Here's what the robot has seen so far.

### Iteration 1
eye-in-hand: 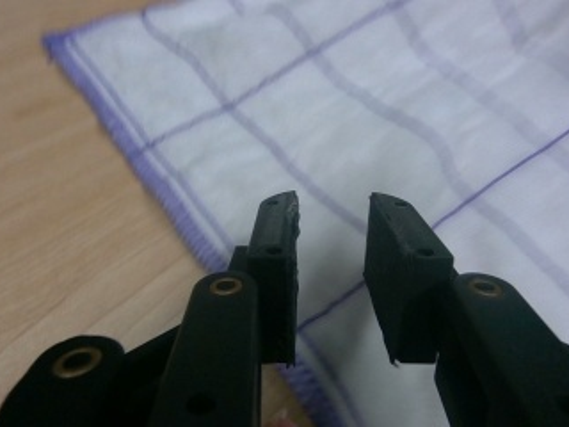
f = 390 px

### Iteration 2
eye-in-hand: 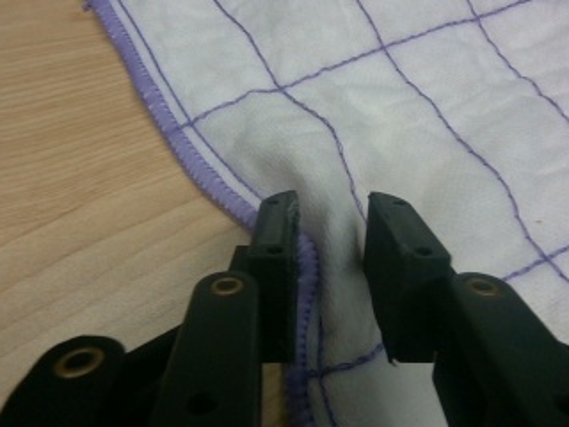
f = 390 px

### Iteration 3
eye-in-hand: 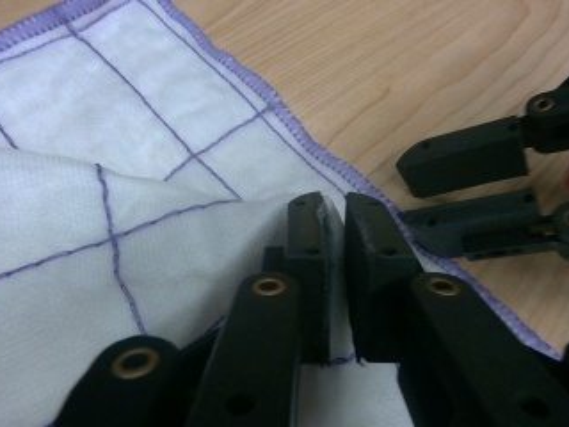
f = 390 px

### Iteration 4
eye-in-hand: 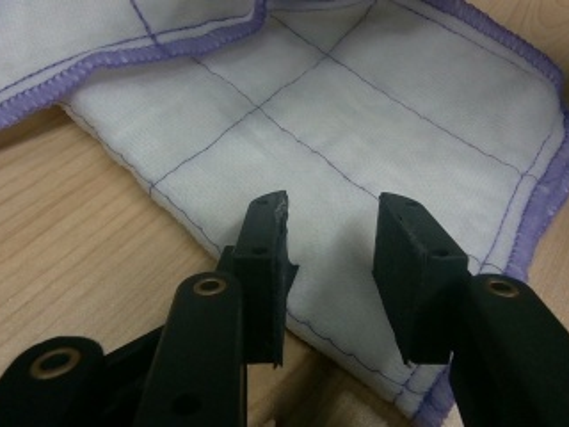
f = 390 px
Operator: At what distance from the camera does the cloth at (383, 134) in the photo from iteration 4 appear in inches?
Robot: 5.5
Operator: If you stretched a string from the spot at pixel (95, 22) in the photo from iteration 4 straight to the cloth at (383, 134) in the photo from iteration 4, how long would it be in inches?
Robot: 4.0
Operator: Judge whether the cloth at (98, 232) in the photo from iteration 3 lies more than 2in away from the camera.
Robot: yes
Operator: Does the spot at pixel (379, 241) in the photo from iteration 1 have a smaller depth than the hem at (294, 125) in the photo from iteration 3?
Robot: yes
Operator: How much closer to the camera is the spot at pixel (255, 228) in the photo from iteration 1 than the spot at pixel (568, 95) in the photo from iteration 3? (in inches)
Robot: 1.0
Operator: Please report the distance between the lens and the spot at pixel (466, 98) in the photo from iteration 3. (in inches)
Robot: 7.1
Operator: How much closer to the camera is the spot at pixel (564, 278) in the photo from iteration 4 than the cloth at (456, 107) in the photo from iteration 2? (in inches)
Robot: 0.9
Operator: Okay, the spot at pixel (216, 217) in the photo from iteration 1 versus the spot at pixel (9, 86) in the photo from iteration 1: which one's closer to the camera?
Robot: spot at pixel (216, 217) in the photo from iteration 1
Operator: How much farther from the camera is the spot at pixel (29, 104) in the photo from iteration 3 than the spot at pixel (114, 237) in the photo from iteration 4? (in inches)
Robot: 1.4
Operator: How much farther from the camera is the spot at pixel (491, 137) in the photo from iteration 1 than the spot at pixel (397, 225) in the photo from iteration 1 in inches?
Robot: 2.8
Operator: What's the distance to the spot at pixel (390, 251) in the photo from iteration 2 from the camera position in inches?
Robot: 3.2
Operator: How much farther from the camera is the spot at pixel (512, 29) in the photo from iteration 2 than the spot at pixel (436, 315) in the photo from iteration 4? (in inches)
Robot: 3.6
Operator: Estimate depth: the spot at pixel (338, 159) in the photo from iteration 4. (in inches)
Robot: 5.2
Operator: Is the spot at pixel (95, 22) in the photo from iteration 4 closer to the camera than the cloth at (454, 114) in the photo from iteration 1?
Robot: yes
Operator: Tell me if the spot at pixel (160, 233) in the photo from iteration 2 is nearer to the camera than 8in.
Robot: yes
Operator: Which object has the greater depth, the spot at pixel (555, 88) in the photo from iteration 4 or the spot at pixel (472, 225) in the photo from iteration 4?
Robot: spot at pixel (555, 88) in the photo from iteration 4
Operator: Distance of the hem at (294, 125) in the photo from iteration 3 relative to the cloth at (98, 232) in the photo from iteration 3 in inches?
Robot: 3.4
